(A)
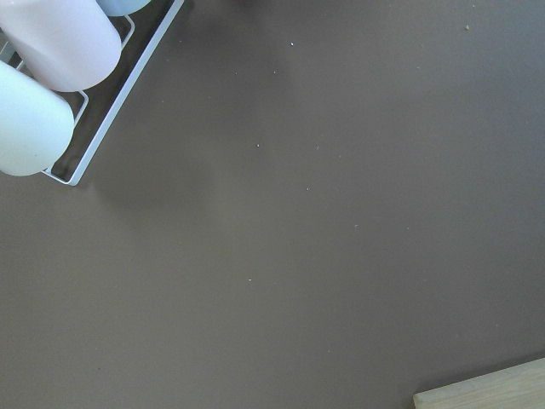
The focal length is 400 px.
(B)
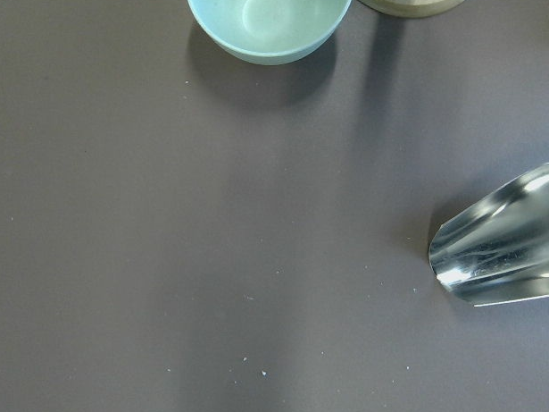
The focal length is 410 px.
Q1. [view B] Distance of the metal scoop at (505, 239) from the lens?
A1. About 12.6 inches.

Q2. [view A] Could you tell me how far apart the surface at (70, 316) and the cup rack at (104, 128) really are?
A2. About 7.4 inches.

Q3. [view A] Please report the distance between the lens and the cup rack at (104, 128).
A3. About 15.7 inches.

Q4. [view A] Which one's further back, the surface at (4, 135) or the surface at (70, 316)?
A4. The surface at (70, 316).

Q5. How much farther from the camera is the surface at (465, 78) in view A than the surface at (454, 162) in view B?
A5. 2.1 inches.

